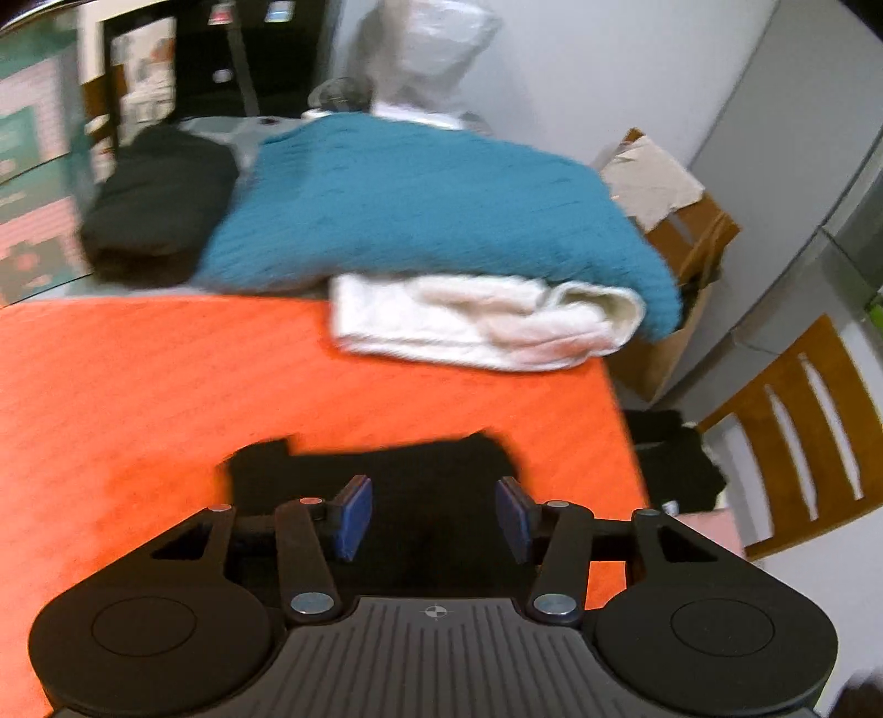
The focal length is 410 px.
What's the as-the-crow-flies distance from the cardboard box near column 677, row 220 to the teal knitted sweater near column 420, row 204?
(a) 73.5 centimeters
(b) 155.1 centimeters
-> (a) 73.5 centimeters
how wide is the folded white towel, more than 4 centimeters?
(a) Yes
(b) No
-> (a) Yes
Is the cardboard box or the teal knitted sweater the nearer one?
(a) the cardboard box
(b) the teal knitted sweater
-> (b) the teal knitted sweater
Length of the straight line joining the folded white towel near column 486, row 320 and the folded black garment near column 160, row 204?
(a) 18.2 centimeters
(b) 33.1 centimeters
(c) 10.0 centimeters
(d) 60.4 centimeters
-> (b) 33.1 centimeters
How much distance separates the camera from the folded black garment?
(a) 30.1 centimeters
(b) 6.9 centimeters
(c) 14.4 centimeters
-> (a) 30.1 centimeters
